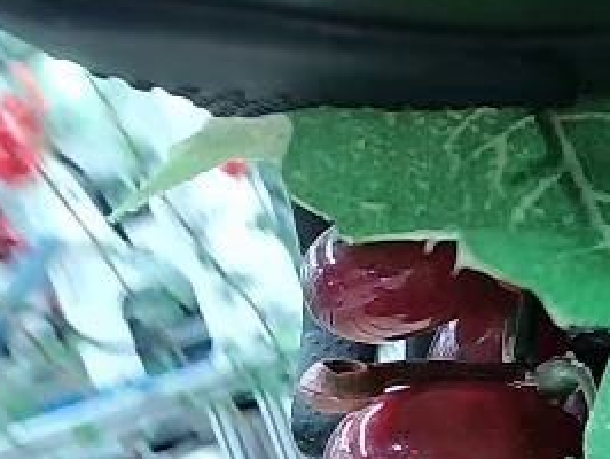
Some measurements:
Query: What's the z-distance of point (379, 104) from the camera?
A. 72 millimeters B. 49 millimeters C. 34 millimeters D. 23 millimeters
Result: A
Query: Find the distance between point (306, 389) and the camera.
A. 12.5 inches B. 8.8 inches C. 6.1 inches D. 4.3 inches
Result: D
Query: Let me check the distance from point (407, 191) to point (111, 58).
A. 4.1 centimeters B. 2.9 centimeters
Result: B
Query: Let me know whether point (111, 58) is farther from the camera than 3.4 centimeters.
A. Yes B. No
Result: A
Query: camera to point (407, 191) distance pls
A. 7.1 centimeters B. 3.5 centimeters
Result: A
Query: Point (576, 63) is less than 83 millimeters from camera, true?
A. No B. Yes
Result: B
